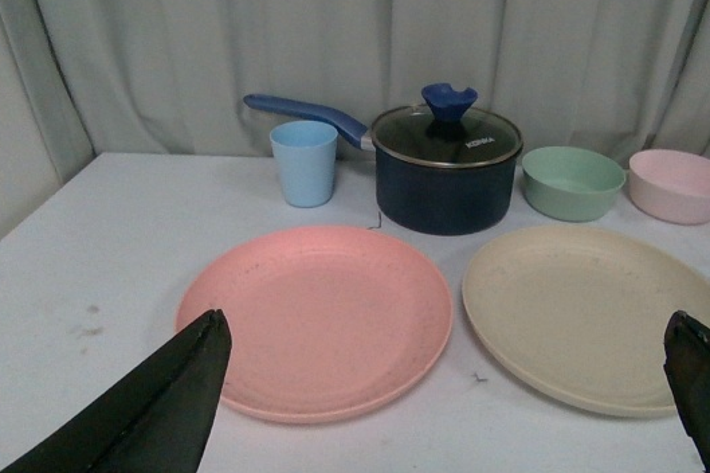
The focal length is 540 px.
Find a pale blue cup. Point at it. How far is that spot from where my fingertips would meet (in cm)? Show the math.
Where the fingertips would meet: pixel (434, 315), depth ≈ 10.2 cm
Pale blue cup: pixel (302, 144), depth ≈ 63.5 cm
Ahead = object depth - fingertip depth = 63.5 - 10.2 = 53.3 cm
Right of the fingertips ≈ -10.9 cm
Down from the fingertips ≈ -9.0 cm
Straight-line distance = √(ahead² + right² + down²) = √(53.3² + (-10.9)² + (-9.0)²) = 55.1 cm
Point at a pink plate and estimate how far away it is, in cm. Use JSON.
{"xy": [338, 312], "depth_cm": 46.9}
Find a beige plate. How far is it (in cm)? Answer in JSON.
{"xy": [571, 305], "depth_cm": 48.1}
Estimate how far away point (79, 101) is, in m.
0.677
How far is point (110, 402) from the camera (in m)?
0.074
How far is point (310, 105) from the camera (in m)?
0.644
